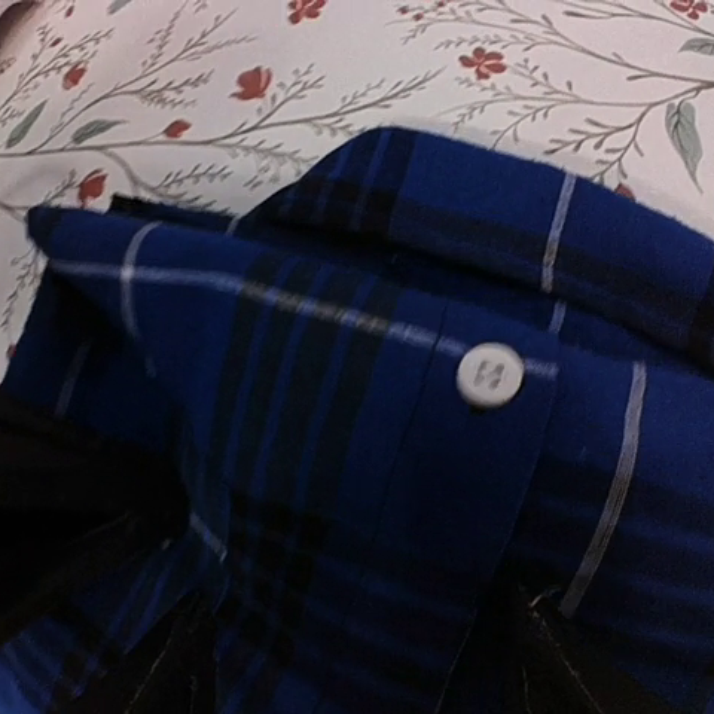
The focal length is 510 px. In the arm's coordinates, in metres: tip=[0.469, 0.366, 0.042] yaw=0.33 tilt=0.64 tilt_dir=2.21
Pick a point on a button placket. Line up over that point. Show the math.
Button placket: pixel (490, 375)
Going straight down, the gripper lands at: (361, 610)
Offset right in the image ≈ 0.027 m
Offset up in the image ≈ 0.047 m
Image right, in the arm's axes = (cos(yaw), sin(yaw)) = (cos(0.33), sin(0.33)) = (0.946, 0.324)
Image up, in the arm's axes = (-sin(yaw), cos(yaw)) = (-0.324, 0.946)
Move = offset right * image right + offset up * image up = 0.027 * (0.946, 0.324) + 0.047 * (-0.324, 0.946) = (0.010, 0.053) m
Goal = tip + move = (0.469, 0.366) + (0.010, 0.053) = (0.479, 0.419) m
Length of the move = sqrt(0.010^2 + 0.053^2) = 0.054 m
Lined up before the move (within 0.02 m)? 0.054 >= 0.02, so no
